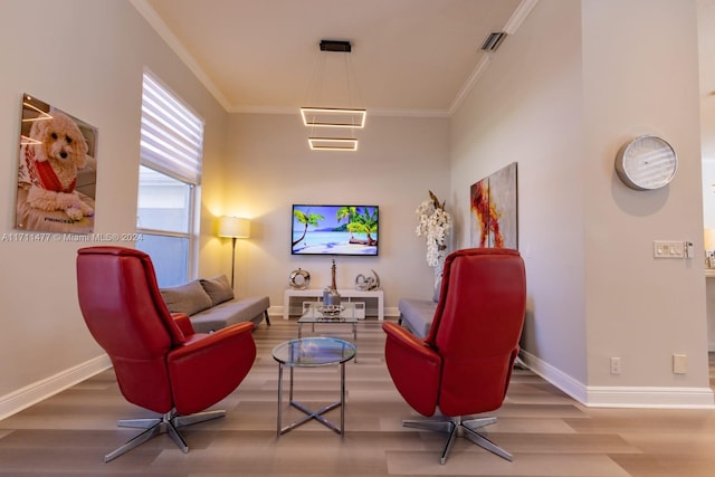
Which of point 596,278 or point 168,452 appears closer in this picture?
point 168,452

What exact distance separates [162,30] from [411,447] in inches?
181

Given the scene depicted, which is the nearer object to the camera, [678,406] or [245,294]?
[678,406]

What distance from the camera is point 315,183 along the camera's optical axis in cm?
559

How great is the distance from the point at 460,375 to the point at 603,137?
206 cm

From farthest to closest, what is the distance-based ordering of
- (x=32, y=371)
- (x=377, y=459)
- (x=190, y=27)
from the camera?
(x=190, y=27), (x=32, y=371), (x=377, y=459)

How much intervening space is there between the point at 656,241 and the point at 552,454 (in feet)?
5.58

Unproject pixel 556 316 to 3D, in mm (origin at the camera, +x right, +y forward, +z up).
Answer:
(1646, 2672, -646)

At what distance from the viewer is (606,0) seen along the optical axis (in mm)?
2414

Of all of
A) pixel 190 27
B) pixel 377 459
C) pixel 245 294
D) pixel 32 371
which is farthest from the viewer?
pixel 245 294

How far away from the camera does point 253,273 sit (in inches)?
216

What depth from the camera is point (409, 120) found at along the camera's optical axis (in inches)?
224

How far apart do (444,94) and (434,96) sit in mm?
159

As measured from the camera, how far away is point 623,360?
233cm

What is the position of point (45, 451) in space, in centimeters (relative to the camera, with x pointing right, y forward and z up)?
(-166, 172, -114)

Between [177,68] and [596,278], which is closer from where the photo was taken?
[596,278]

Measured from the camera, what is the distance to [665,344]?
7.64 feet

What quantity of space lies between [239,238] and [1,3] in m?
3.75

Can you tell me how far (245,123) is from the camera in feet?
18.3

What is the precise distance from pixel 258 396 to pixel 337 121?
464cm

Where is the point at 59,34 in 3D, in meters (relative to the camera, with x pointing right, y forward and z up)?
(-2.20, 2.40, 1.51)

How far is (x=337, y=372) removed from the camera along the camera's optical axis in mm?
2967

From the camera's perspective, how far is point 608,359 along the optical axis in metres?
2.33
